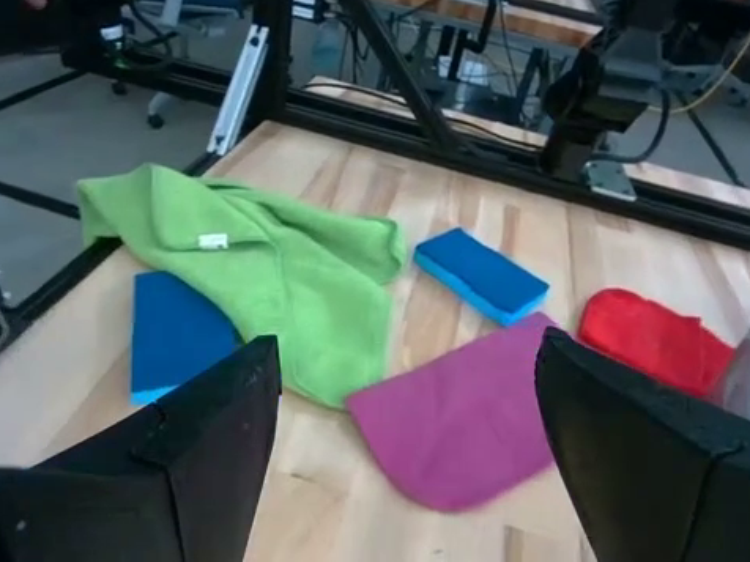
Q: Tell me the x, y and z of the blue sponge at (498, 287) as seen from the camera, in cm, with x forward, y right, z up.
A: (42.6, 10.8, -1.0)
